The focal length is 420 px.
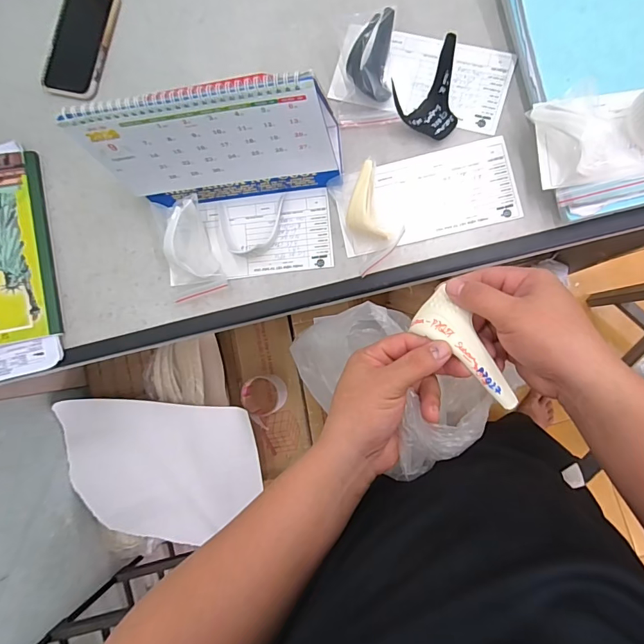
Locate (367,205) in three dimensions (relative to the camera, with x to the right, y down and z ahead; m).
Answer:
(0.052, -0.129, 0.453)

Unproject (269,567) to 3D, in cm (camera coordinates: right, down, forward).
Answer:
(-3.4, 16.6, 29.1)

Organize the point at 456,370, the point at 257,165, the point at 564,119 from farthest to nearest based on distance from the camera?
the point at 257,165 → the point at 564,119 → the point at 456,370

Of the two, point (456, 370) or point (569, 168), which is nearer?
point (456, 370)

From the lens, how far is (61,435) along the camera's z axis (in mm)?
912

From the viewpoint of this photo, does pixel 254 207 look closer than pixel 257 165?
No

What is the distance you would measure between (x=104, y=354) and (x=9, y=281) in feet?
0.47

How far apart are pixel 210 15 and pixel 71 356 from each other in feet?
1.56

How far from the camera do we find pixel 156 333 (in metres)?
0.55

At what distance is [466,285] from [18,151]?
2.010 ft

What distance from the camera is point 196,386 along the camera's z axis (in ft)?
2.81

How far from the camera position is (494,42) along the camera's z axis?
0.47m

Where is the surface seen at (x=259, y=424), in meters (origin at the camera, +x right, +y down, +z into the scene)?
(-0.125, 0.213, 0.886)

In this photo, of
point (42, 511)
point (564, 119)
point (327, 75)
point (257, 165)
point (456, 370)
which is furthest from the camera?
point (42, 511)

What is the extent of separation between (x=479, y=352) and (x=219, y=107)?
313mm

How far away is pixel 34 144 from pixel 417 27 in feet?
1.73

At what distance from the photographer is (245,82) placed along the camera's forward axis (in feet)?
1.19

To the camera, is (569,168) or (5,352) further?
(5,352)

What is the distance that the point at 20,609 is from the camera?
737 mm

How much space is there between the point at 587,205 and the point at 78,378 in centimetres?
102.5

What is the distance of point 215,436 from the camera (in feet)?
2.72

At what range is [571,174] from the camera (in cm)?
40.2

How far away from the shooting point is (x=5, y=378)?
547 millimetres
